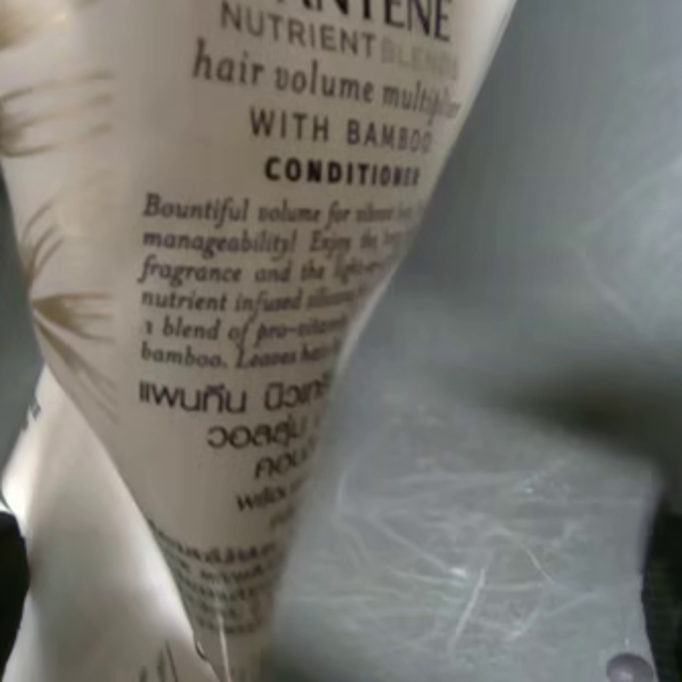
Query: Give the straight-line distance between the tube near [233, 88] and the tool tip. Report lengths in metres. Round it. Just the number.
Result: 0.07
